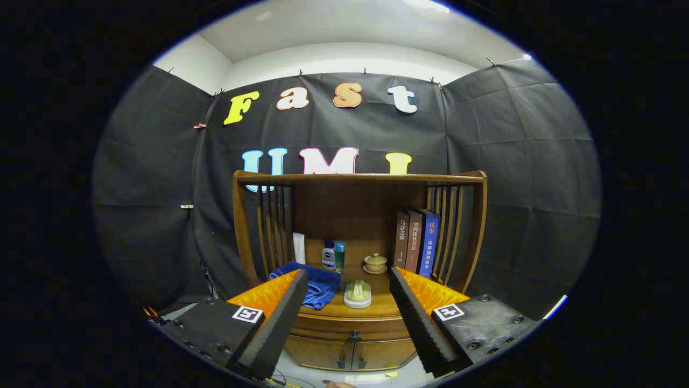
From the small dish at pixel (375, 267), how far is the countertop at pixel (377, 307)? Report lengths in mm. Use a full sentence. The distance of the small dish at pixel (375, 267) from the countertop at pixel (377, 307) is about 201 mm.
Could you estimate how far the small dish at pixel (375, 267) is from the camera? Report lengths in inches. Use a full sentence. The small dish at pixel (375, 267) sits 23 in from the camera.
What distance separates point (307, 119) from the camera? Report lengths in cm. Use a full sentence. Relative to the camera, point (307, 119) sits at a depth of 104 cm.
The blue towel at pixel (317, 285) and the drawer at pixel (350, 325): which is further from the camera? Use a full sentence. Between the drawer at pixel (350, 325) and the blue towel at pixel (317, 285), the one that lies farther from the camera is the blue towel.
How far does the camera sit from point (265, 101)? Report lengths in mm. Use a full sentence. The camera is separated from point (265, 101) by 1007 mm.
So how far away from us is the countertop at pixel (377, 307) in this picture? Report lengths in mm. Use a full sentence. The estimated depth of the countertop at pixel (377, 307) from the camera is 385 mm.
